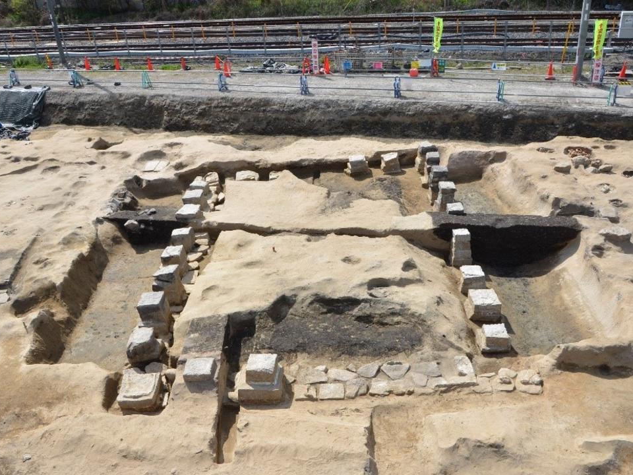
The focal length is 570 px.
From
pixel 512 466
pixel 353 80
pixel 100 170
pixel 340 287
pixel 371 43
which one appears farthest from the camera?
pixel 371 43

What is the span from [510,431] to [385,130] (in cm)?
1029

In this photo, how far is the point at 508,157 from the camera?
12.3 m

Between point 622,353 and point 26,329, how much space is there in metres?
7.46

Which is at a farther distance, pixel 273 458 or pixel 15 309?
pixel 15 309

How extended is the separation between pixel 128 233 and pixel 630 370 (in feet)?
27.2

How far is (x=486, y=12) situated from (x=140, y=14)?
768 inches

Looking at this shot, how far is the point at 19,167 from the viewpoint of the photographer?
503 inches

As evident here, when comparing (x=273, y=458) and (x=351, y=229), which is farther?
(x=351, y=229)

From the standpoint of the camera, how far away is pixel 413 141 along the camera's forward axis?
1439cm

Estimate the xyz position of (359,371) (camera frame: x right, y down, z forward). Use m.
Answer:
(0.52, 1.61, 6.94)

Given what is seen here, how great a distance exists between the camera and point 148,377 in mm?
6717

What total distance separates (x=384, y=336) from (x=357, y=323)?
0.42 metres

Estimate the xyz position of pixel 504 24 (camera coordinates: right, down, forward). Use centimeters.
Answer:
(736, -837, 2254)

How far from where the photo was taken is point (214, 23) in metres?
27.4

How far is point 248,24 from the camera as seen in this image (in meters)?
27.5

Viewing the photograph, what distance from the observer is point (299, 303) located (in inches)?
310

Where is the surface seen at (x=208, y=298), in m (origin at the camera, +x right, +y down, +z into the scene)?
(-1.52, 0.86, 8.07)

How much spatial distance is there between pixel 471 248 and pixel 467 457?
191 inches

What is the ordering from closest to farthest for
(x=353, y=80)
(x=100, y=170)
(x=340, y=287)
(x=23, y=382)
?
(x=23, y=382) < (x=340, y=287) < (x=100, y=170) < (x=353, y=80)

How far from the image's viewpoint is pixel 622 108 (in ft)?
44.4

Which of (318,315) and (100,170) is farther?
(100,170)

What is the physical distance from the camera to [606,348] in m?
6.74
